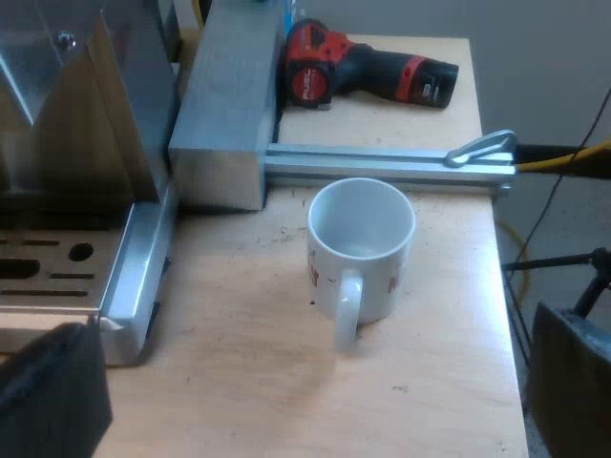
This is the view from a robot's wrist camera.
will need to grip the mug located at [361, 248], how wide is it
I need it in inches. Round it. Answer: 3 in.
Depth of the mug located at [361, 248] from the viewer? I need it in inches. Round it. Answer: 20 in.
If I'm looking through this camera, how far away is the drip tray located at [57, 267]? I need it in inches. Round it. Answer: 18 in.
Can u tell how long the mug located at [361, 248] is
I need it in inches. Round it. Answer: 5 in.
